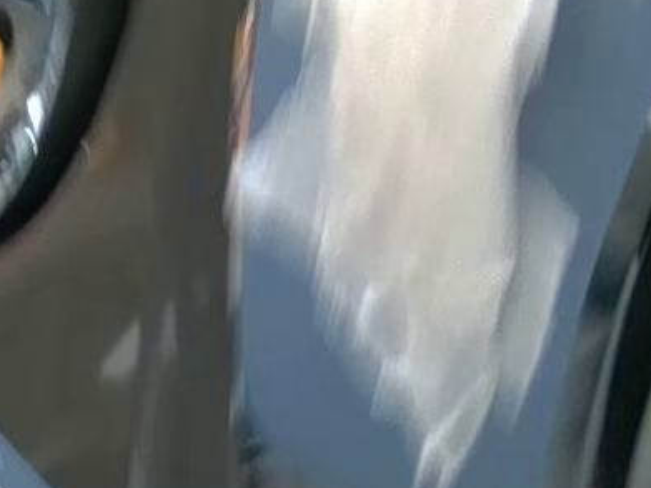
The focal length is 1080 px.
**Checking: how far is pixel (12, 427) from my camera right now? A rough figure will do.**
544 mm

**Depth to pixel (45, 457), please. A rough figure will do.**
525 mm

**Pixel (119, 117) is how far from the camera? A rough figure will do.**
424 mm

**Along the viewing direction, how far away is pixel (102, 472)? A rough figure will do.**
486 mm

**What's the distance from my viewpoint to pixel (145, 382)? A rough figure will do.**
448 mm

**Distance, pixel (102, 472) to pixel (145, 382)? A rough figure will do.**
66 mm

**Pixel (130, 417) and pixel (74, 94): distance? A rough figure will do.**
140 mm

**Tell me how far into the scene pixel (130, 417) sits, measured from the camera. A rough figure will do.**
461 mm

